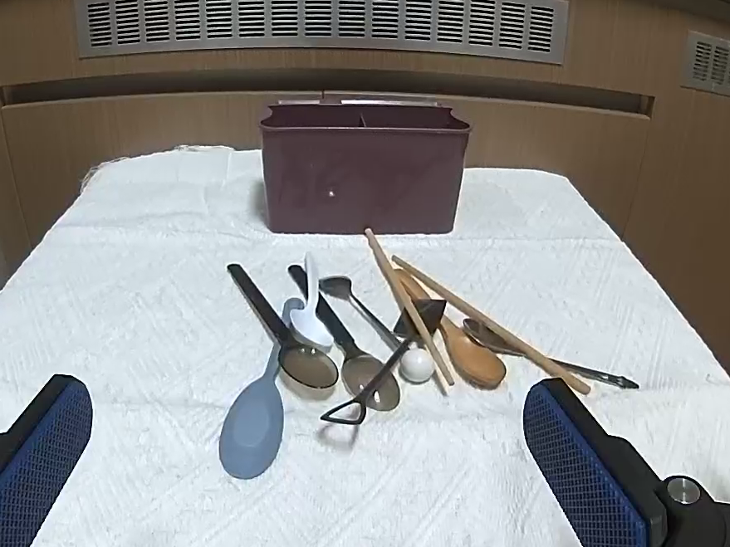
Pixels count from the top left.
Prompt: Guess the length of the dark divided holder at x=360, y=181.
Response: about 18.2 centimeters

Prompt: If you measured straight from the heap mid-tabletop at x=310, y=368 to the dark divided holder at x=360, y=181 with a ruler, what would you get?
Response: about 19.4 centimeters

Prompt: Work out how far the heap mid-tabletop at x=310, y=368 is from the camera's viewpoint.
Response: about 31.3 centimeters

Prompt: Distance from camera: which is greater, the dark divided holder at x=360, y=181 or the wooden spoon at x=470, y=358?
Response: the dark divided holder

